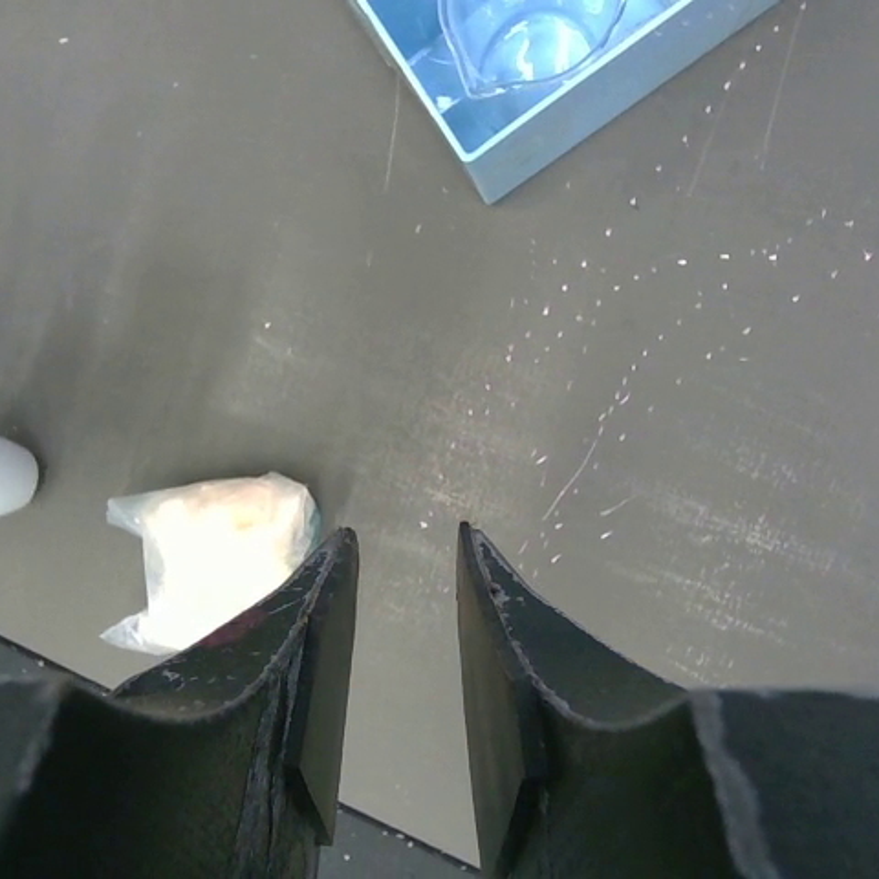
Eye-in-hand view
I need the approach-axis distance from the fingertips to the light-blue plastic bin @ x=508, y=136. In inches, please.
5.5 in

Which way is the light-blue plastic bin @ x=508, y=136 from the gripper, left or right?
right

